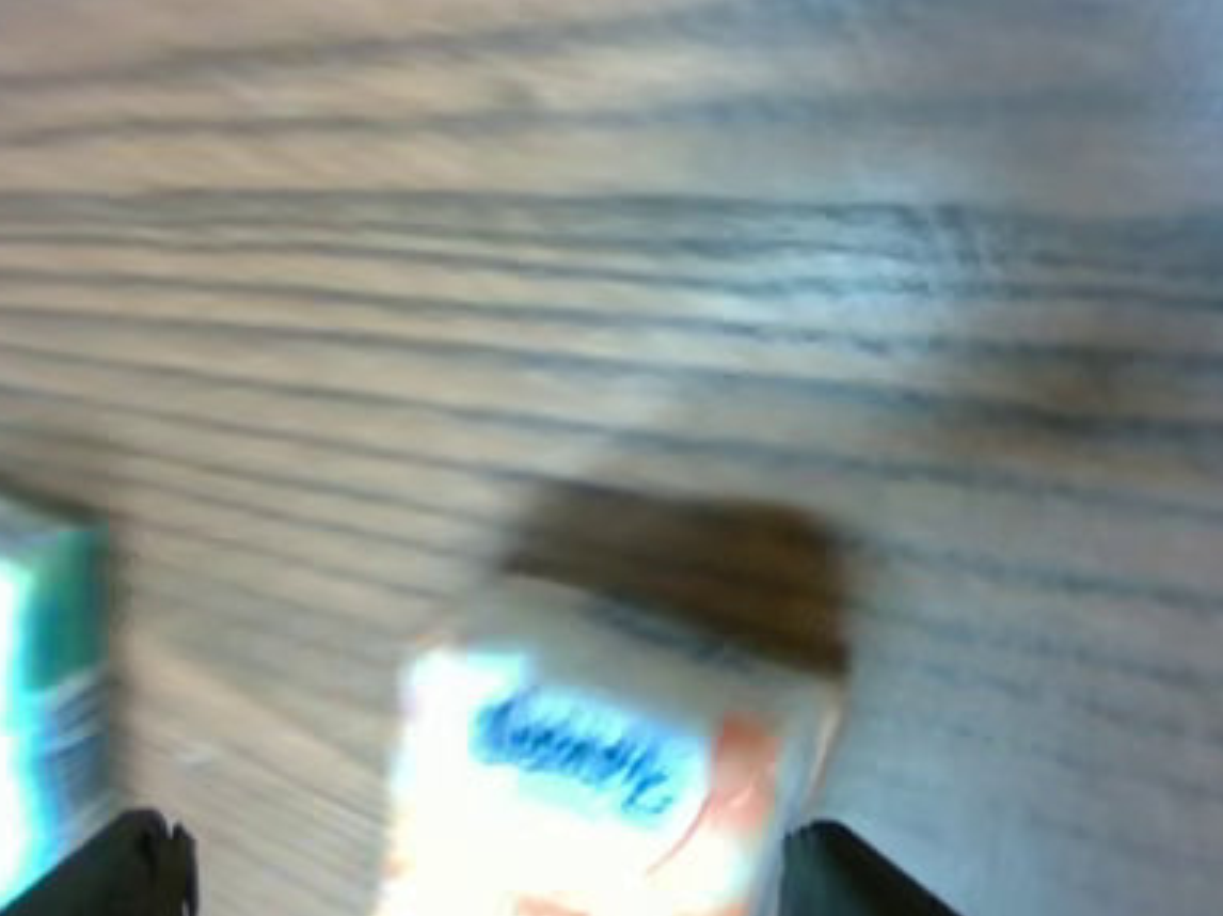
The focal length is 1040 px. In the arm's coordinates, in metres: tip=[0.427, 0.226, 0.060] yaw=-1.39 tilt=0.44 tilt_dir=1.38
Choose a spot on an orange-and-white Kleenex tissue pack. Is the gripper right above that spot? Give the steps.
Orange-and-white Kleenex tissue pack: at (616, 744)
Going straight down, the gripper lands at: (623, 708)
Offset right in the picture ≈ 0.000 m
Offset up in the picture ≈ -0.003 m
Picture right, in the arm's axes = (cos(yaw), sin(yaw)) = (cos(-1.39), sin(-1.39)) = (0.180, -0.984)
Picture up, in the arm's axes = (-sin(yaw), cos(yaw)) = (0.984, 0.180)
Move = offset right × picture right + offset up × picture up = 0.000 × (0.180, -0.984) + (-0.003) × (0.984, 0.180) = (-0.003, -0.001) m
Goal = tip + move = (0.427, 0.226) + (-0.003, -0.001) = (0.424, 0.225) m
Distance to move = √((-0.003)² + (-0.001)²) = 0.003 m
Lined up (within 0.02 m)? 0.003 < 0.02, so yes
